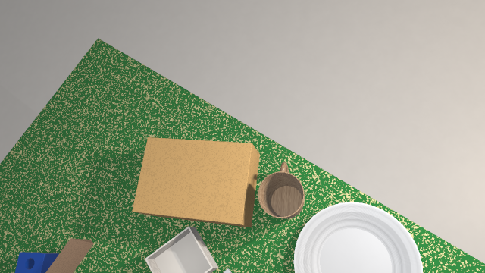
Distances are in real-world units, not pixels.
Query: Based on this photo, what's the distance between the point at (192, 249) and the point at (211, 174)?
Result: 18.0 cm
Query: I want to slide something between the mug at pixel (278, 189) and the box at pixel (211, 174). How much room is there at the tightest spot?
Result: 2.8 cm
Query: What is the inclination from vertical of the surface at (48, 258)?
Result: 1 deg
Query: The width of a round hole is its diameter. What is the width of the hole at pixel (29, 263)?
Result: 2.5 cm
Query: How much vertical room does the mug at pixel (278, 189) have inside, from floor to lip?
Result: 10.0 cm
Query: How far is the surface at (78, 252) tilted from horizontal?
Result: 78 deg
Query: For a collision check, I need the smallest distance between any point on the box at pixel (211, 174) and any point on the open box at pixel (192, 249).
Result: 1.4 cm
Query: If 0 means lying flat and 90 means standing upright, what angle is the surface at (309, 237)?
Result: 27 deg
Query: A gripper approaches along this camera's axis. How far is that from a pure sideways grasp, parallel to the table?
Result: 67 deg
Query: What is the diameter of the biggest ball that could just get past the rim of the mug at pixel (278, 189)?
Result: 8.3 cm
